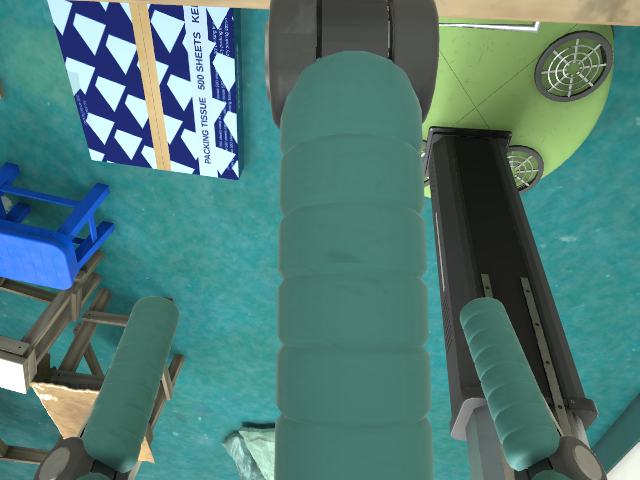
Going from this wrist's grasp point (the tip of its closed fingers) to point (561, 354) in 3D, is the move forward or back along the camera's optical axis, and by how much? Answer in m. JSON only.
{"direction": "forward", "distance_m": 0.482}

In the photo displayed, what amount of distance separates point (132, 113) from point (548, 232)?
126.8 centimetres

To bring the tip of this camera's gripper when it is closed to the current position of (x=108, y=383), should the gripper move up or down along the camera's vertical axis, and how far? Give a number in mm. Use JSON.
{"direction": "down", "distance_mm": 38}

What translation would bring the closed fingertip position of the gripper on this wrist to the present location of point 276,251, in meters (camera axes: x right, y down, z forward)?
(-0.153, 0.041, 1.543)

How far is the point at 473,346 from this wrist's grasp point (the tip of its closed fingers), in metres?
0.054

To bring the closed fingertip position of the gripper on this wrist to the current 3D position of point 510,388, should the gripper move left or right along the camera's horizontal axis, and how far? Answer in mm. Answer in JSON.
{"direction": "right", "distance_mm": 48}

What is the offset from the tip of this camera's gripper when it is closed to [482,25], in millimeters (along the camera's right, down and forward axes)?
(153, -202, 323)

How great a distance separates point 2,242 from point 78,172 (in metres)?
0.315

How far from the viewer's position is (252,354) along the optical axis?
211.7 centimetres

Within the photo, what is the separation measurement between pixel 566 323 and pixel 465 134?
3.539 ft

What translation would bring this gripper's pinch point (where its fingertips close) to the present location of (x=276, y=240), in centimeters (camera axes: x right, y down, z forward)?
(-15.0, 0.3, 150.8)

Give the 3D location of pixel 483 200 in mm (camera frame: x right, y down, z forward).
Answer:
(291, -70, 853)

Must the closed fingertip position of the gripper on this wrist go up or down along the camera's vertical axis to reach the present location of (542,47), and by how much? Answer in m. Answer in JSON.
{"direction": "up", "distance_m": 0.360}

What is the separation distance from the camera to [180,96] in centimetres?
123.5

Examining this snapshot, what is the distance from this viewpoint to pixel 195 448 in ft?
9.333

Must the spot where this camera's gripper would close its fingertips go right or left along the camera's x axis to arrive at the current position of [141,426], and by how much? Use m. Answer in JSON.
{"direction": "left", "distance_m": 0.044}

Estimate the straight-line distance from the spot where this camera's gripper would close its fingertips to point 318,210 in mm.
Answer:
91

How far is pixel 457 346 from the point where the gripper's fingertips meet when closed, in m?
0.565

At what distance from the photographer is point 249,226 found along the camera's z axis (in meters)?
1.610

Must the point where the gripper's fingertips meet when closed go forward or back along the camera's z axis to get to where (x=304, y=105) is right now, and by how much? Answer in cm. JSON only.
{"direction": "back", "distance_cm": 8.9}
